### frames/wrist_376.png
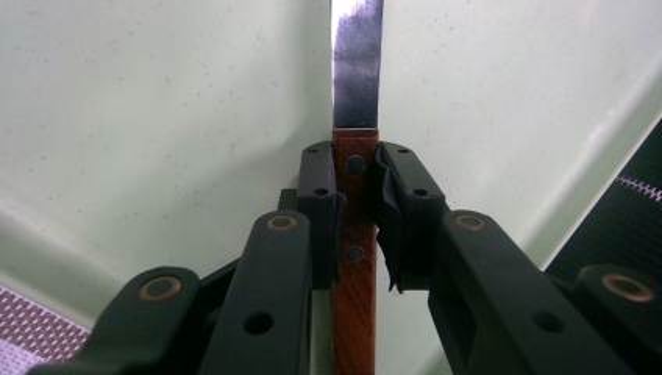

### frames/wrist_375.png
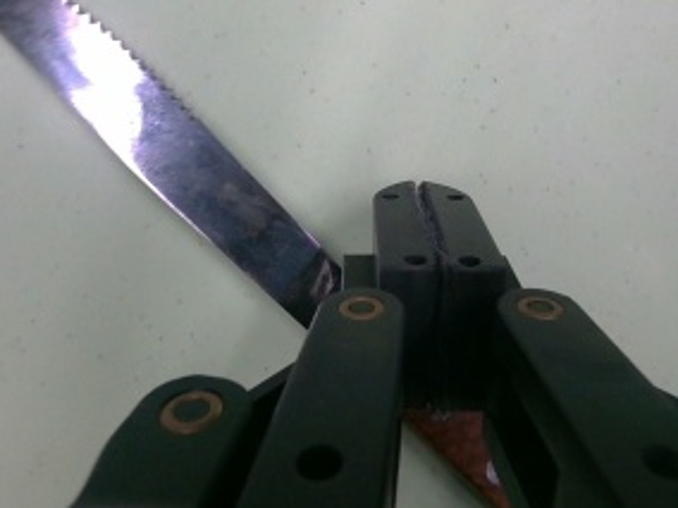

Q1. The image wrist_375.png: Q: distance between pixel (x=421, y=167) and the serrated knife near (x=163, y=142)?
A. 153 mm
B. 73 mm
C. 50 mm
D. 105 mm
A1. C

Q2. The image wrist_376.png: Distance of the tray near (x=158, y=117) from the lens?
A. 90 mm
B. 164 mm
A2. A

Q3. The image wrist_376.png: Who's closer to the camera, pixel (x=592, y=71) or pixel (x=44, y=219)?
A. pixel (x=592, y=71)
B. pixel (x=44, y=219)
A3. B

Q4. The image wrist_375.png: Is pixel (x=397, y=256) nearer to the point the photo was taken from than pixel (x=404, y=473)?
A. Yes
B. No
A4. A

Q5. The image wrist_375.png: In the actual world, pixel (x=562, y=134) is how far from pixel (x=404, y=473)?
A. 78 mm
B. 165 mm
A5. A

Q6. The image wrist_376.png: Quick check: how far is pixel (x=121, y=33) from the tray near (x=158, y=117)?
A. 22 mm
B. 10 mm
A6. A

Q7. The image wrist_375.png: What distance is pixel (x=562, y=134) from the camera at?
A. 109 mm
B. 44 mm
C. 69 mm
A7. A

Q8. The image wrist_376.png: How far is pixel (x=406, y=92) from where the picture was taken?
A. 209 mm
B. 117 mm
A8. B

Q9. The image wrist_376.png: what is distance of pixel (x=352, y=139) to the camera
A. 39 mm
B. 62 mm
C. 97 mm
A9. C

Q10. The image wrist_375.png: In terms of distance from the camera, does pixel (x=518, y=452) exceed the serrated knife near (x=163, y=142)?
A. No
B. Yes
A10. A

